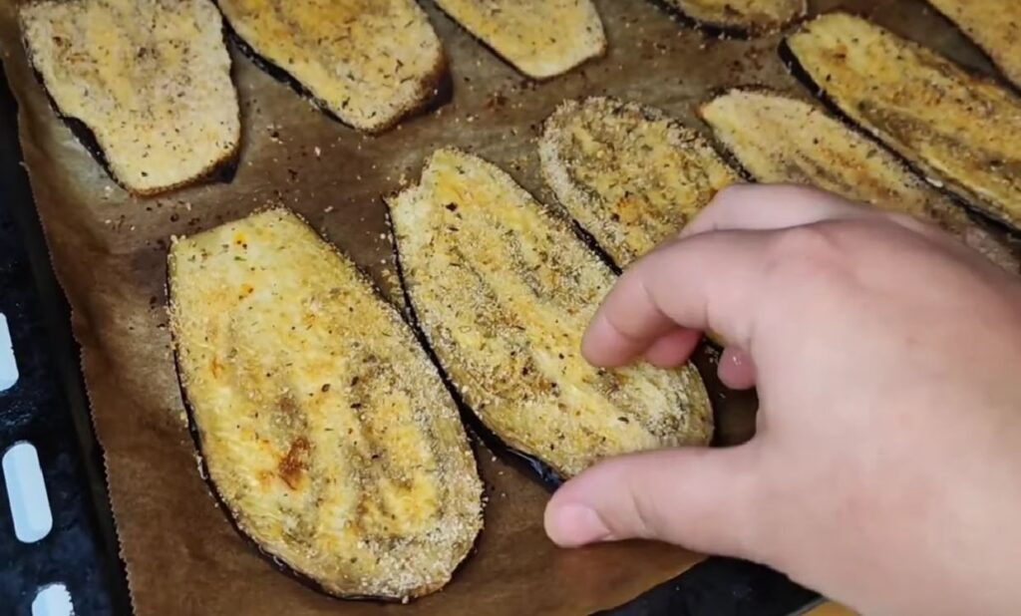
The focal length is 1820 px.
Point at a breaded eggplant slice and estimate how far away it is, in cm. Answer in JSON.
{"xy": [320, 411], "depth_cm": 53.5}
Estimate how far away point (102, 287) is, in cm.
55.9
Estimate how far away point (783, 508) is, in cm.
41.6
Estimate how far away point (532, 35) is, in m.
0.64
